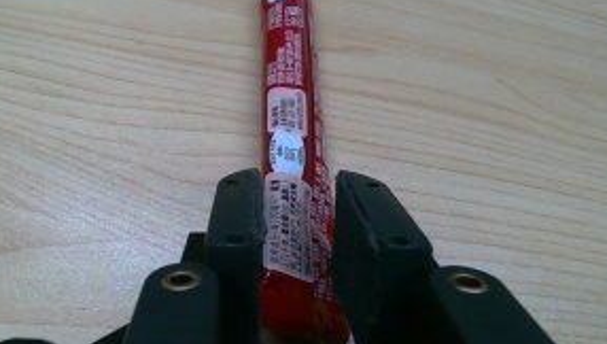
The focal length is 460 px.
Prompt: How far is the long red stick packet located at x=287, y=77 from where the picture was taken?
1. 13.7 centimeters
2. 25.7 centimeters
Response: 1

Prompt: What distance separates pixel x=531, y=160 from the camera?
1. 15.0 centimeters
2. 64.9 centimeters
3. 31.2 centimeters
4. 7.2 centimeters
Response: 1

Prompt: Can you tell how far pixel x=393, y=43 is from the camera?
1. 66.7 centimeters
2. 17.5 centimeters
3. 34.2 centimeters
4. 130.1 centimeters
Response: 2

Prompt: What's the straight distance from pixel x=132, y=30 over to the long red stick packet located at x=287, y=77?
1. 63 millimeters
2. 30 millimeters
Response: 1

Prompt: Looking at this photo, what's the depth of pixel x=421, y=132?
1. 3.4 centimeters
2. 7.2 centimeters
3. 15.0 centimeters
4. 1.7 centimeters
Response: 3

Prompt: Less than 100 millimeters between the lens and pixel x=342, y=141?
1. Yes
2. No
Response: 2

